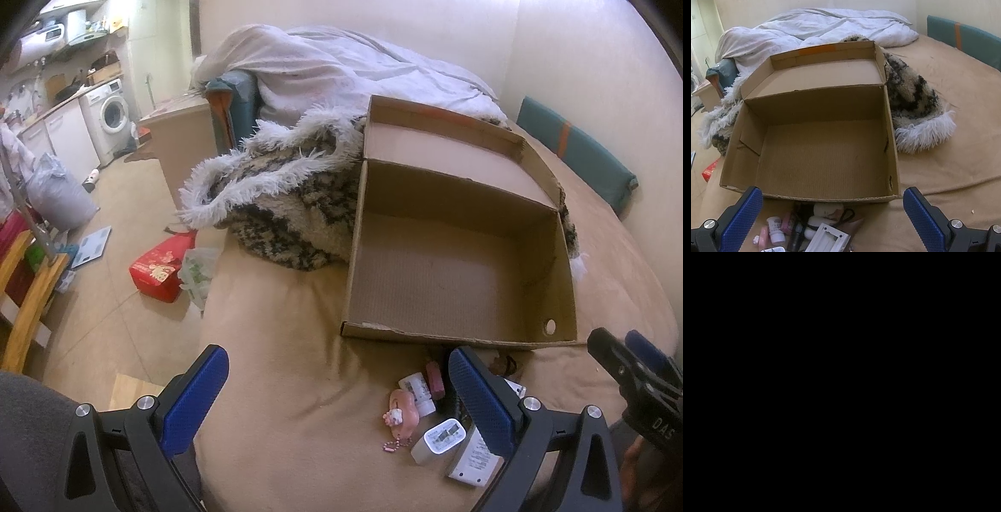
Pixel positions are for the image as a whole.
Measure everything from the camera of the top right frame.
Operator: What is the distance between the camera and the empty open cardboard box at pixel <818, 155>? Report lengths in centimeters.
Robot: Maybe 33.2 cm.
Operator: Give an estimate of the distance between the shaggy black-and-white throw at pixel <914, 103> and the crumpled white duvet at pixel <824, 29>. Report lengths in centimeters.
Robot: It's about 102.4 cm.
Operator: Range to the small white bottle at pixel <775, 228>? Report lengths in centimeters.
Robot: 21.8 cm.
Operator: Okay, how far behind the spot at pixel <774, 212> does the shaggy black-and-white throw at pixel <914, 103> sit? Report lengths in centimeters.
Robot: 11.1 cm behind.
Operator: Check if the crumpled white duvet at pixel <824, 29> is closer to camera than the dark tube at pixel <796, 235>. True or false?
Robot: false
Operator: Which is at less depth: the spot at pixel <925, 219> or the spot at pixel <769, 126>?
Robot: It's the spot at pixel <925, 219>.
